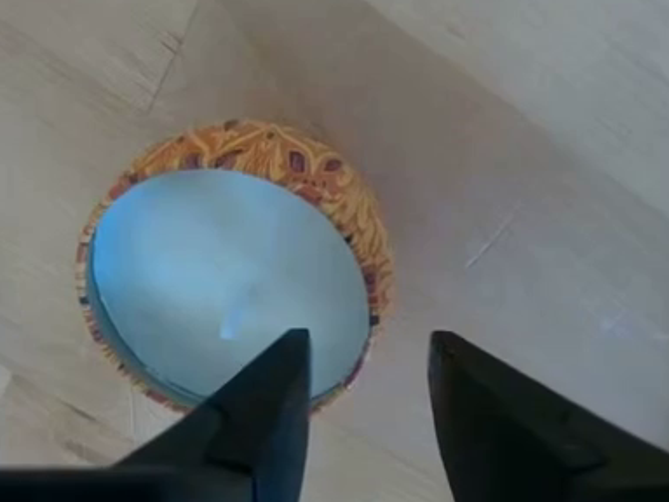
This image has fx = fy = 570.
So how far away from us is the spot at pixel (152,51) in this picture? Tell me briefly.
From the viewpoint of this photo, the spot at pixel (152,51) is 12.3 centimeters away.
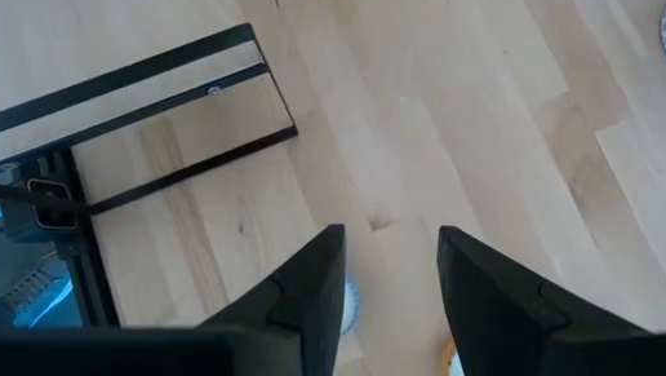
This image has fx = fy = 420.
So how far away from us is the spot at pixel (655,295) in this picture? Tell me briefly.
From the viewpoint of this photo, the spot at pixel (655,295) is 36.6 centimeters away.
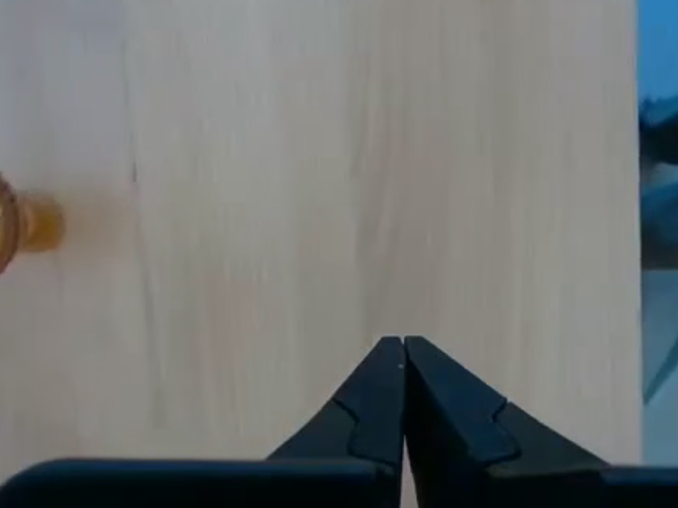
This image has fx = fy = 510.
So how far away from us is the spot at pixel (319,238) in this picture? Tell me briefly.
From the viewpoint of this photo, the spot at pixel (319,238) is 19.3 centimeters away.
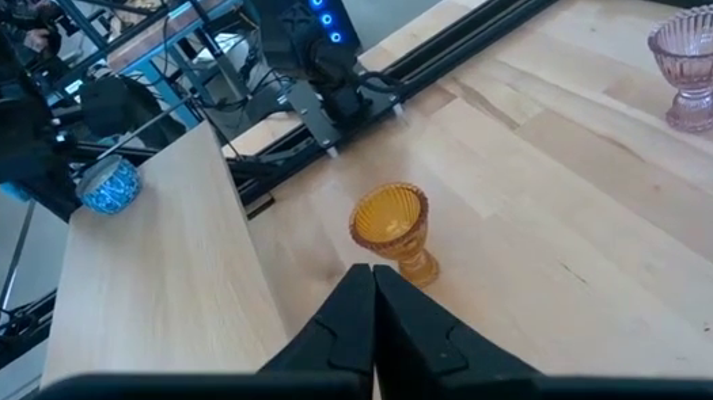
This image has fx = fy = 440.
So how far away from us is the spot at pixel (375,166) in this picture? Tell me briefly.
From the viewpoint of this photo, the spot at pixel (375,166) is 56.1 centimeters away.
